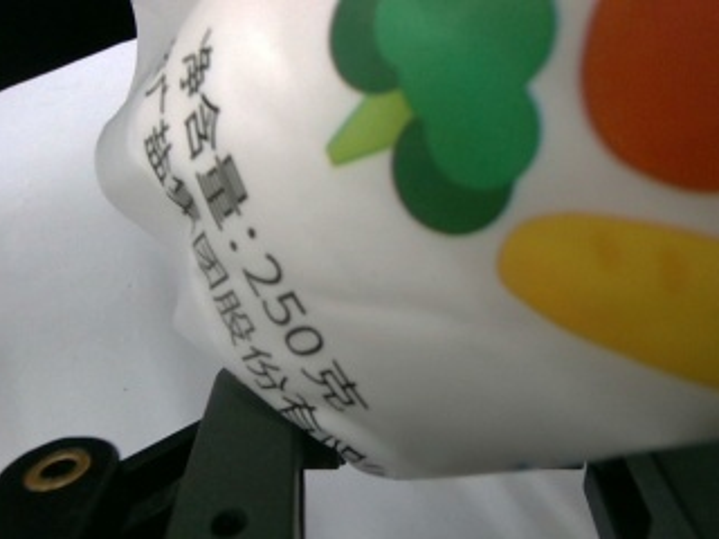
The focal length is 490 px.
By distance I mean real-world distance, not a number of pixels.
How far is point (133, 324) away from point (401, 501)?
0.115 m

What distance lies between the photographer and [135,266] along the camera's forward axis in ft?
0.657

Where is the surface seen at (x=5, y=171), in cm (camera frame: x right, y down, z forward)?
(-18.9, -5.2, 26.8)

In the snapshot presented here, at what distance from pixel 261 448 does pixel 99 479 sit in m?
0.021

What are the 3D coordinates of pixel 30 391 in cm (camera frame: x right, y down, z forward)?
(-11.1, 4.1, 16.9)

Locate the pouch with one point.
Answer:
[535, 225]

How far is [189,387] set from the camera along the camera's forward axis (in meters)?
0.158

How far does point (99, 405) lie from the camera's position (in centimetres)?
16.0

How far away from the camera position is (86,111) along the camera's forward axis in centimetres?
29.8

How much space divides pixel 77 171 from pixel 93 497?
23.5cm

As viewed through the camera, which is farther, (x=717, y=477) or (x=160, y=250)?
(x=160, y=250)

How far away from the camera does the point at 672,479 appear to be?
0.061 m

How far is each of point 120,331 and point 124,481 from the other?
11.9 cm

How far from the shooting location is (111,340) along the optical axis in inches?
6.98

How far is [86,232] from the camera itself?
0.725 ft

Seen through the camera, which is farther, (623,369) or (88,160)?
(88,160)

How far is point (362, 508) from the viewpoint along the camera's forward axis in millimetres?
124

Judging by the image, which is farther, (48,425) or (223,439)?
(48,425)
